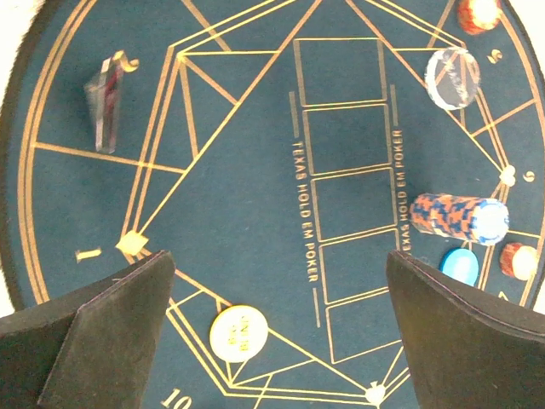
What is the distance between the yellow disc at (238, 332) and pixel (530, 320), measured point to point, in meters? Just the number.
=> 0.278
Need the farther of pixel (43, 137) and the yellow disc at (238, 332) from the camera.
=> yellow disc at (238, 332)
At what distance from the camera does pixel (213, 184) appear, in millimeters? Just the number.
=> 312
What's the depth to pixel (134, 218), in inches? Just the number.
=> 11.6
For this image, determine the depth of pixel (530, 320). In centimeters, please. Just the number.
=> 7.4
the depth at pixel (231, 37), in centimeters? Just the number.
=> 30.9
